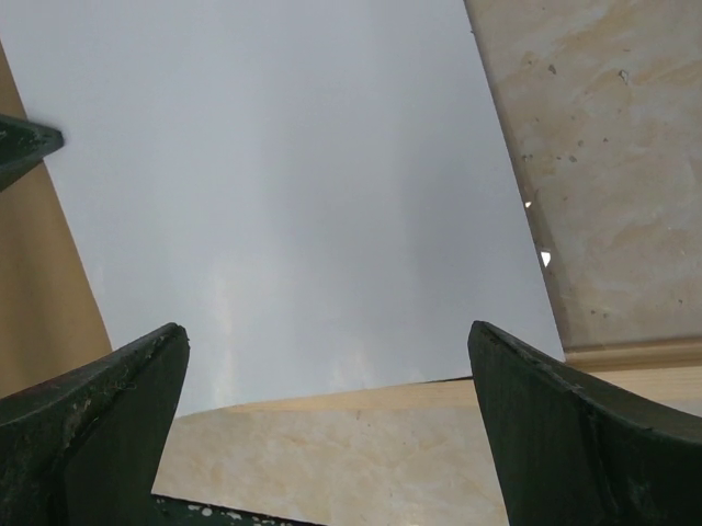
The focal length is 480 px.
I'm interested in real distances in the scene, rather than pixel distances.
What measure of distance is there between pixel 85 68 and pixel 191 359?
22.2 centimetres

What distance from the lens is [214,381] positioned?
1.127ft

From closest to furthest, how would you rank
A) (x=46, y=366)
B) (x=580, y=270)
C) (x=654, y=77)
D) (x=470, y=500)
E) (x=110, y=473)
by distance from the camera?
(x=110, y=473), (x=654, y=77), (x=580, y=270), (x=470, y=500), (x=46, y=366)

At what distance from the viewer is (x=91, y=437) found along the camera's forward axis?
0.089 metres

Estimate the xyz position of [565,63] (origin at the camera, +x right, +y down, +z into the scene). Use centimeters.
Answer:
(9.8, -9.2, 21.9)

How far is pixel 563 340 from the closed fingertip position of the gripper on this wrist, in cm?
14.5

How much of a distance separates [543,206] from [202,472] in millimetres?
340

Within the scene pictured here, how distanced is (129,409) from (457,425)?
0.212m

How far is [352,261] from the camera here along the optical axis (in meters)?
0.288

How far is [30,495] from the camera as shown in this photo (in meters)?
0.071

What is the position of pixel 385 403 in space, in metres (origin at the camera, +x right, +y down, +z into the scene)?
(0.021, 0.086, 0.289)

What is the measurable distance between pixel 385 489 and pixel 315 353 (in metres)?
0.100

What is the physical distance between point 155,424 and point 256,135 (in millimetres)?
225

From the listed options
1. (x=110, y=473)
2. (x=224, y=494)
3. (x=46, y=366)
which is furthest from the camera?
(x=46, y=366)

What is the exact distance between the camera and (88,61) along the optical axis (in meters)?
0.328

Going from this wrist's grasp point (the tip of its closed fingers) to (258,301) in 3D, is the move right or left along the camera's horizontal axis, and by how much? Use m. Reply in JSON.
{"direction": "left", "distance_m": 0.056}

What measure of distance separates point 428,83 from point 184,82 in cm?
16.8

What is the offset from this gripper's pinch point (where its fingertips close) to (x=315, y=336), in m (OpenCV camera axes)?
(-0.016, 0.026, 0.157)

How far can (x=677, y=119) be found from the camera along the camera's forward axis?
202mm

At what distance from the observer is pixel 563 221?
9.04 inches

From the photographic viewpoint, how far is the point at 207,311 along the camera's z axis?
0.340 metres

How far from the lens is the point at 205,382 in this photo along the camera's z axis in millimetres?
346

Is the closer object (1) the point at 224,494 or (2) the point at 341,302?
(2) the point at 341,302

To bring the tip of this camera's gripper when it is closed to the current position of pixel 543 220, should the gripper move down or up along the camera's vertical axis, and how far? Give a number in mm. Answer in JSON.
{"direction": "up", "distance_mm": 42}

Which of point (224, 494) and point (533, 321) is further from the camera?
point (224, 494)

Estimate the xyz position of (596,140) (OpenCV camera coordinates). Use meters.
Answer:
(0.112, -0.056, 0.218)

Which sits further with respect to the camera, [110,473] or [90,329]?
[90,329]
